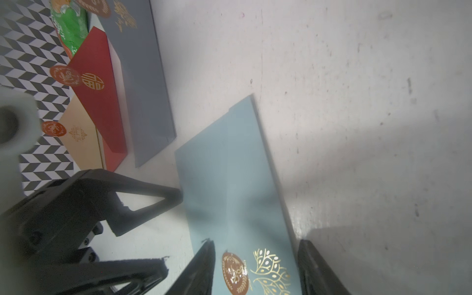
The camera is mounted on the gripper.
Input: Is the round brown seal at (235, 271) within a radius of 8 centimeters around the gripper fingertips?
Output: Yes.
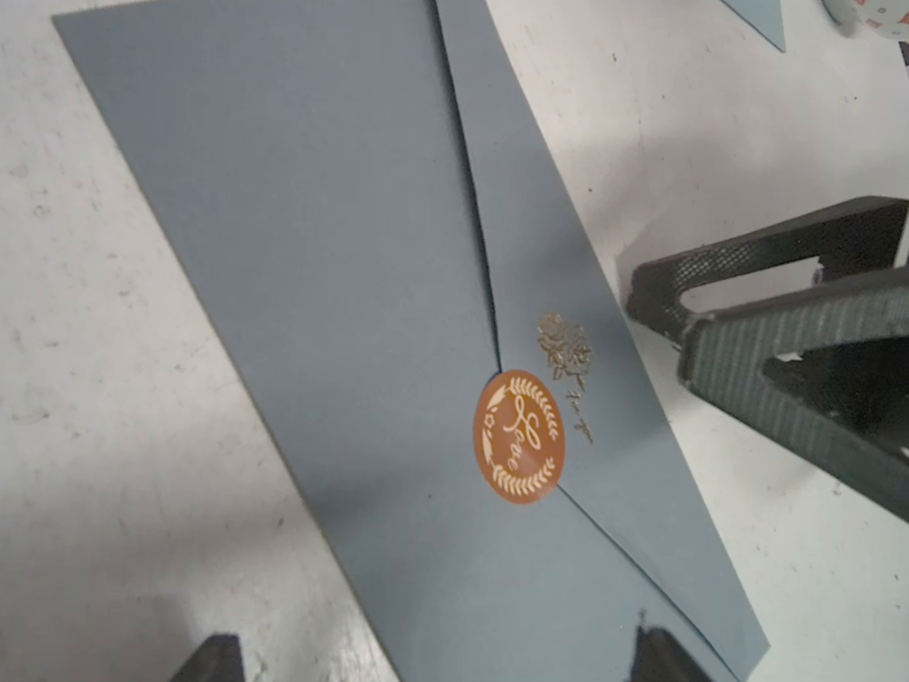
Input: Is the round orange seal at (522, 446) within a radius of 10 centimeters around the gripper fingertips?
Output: Yes.
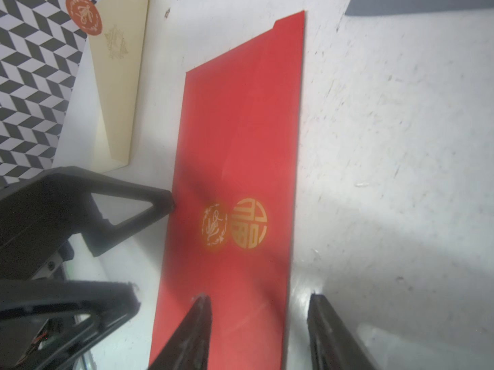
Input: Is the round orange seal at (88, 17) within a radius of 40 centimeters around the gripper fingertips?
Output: Yes.
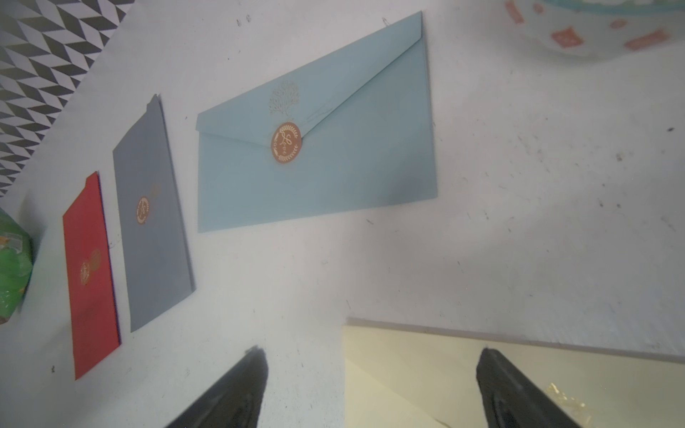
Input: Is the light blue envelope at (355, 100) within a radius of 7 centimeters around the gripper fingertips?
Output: No.
